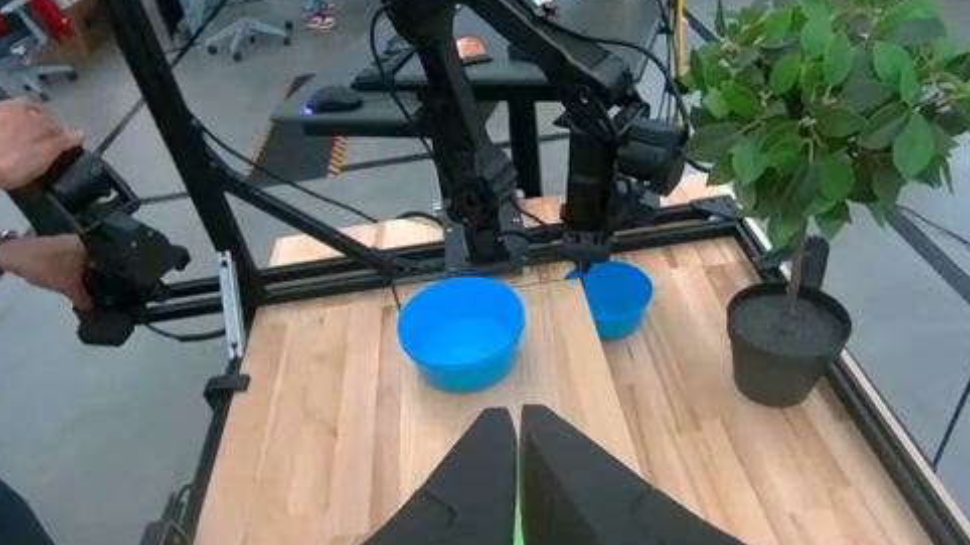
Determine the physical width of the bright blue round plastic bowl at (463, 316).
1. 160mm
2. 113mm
2
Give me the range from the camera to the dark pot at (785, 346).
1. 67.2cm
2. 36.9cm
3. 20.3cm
1
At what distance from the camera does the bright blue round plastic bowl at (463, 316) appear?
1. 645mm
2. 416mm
1
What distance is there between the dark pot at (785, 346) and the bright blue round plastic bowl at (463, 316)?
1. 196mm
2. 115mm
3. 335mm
3
